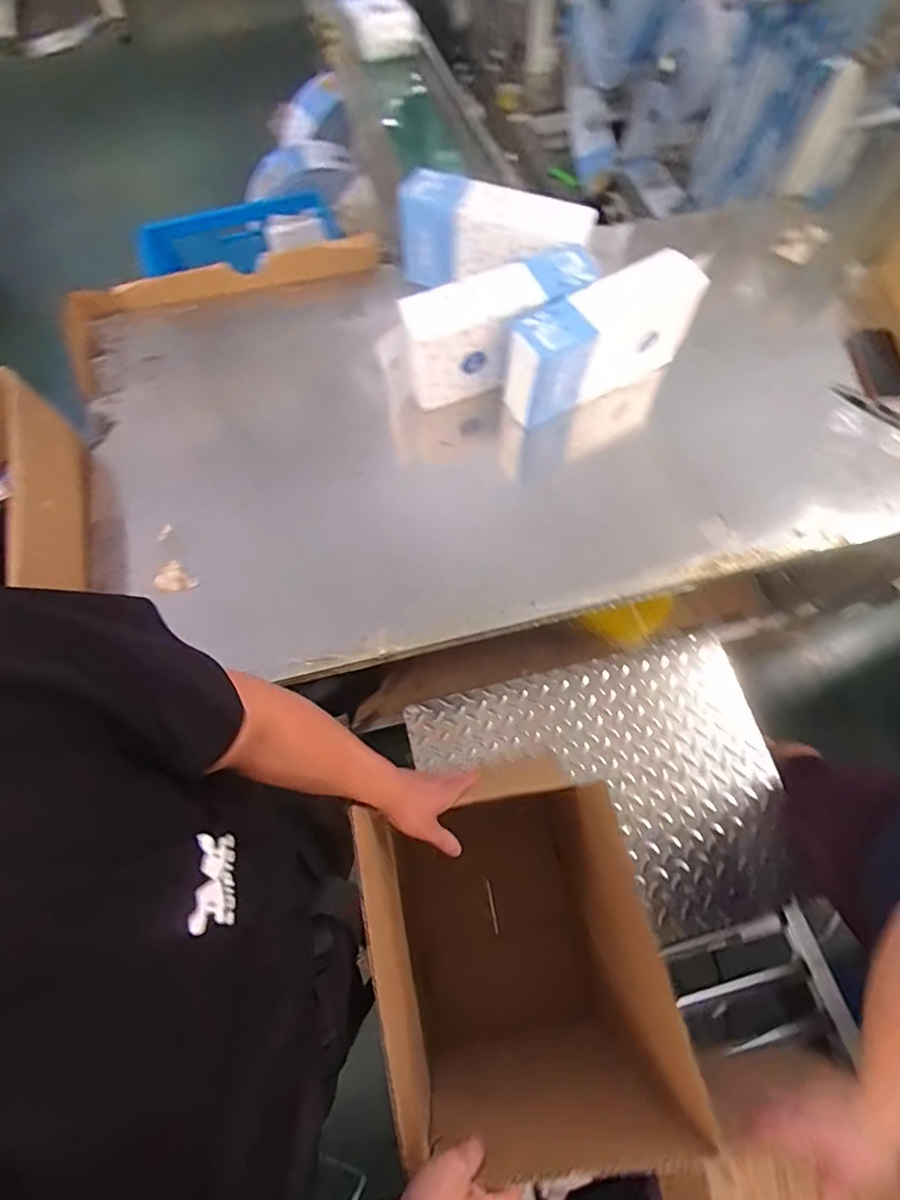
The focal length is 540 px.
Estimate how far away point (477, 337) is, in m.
0.854
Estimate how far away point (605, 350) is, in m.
0.842
